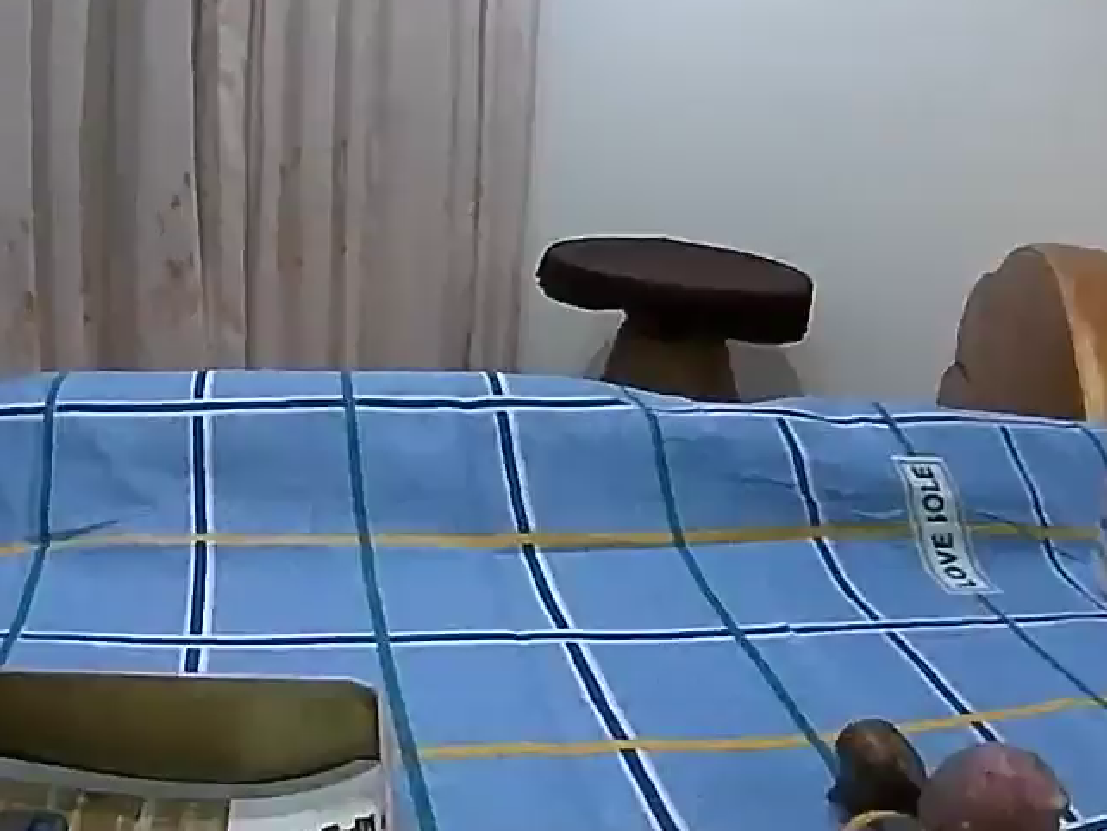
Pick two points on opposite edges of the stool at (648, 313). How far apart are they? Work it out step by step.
True size ≈ 56.9 cm
Edges: (548, 297), (803, 338)
Apparent size = sqrt((803 - 548)^2 + (338 - 297)^2) = 258 px
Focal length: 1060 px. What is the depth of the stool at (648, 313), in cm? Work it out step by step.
Depth = focal length * true size / apparent size = 1060 * 56.9 / 258 = 233.8 cm
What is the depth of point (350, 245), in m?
2.07
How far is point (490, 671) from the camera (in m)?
0.42
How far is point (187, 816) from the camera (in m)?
0.33
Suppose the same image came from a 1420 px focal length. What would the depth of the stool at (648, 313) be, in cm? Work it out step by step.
Depth = focal length * true size / apparent size = 1420 * 56.9 / 258 = 313.2 cm
